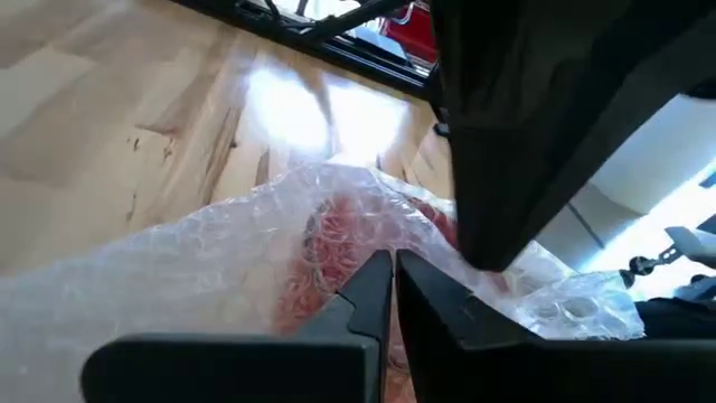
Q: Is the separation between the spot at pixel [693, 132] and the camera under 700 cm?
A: yes
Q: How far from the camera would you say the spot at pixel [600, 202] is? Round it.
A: about 301 cm
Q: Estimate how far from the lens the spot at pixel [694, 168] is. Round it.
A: about 272 cm
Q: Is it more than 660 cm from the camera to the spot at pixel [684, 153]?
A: no
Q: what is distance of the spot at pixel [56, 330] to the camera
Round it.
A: about 17 cm
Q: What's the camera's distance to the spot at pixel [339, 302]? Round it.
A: about 7 cm
